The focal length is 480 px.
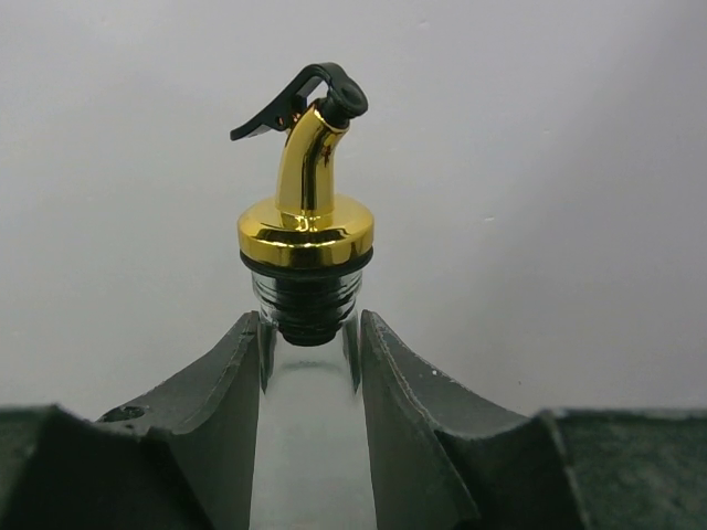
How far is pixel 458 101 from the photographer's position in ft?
0.886

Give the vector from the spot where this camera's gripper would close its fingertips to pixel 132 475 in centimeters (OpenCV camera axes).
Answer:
(-1.1, 0.5, -10.1)

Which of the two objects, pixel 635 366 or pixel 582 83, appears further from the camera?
pixel 635 366

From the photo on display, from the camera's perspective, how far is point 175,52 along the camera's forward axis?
0.258m

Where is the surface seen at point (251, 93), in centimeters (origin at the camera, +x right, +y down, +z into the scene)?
(-5.8, -9.7, 26.6)

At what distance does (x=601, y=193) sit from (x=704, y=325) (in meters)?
0.119

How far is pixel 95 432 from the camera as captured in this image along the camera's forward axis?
1.57 inches

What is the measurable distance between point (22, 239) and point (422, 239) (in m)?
0.259

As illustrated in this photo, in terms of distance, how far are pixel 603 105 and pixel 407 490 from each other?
0.265m

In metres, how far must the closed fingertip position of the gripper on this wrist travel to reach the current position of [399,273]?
0.166

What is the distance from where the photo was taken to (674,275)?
0.310 meters

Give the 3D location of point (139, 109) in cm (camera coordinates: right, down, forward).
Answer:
(-12.4, -9.0, 26.8)

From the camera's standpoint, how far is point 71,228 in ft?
0.961

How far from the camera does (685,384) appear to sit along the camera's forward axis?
0.342m

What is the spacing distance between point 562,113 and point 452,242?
94 mm

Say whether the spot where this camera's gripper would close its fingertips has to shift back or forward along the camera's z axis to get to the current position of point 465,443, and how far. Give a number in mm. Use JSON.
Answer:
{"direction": "back", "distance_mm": 103}

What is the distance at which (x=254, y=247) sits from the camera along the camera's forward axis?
0.105 m

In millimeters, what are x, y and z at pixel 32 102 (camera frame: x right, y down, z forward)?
(-188, -96, 265)

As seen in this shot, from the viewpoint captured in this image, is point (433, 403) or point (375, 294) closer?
point (433, 403)

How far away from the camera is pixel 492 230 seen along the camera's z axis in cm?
29.8

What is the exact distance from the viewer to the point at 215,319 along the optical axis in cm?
32.1

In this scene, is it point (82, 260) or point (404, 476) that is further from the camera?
point (82, 260)

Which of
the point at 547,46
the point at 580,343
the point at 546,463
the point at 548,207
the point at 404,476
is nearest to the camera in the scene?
the point at 546,463

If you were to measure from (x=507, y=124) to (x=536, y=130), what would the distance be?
1.7 centimetres

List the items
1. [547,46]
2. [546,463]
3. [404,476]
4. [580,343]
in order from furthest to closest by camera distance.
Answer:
1. [580,343]
2. [547,46]
3. [404,476]
4. [546,463]

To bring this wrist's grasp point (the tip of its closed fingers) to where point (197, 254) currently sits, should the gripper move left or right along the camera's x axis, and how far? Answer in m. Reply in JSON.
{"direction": "left", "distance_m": 0.088}

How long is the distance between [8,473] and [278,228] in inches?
3.07
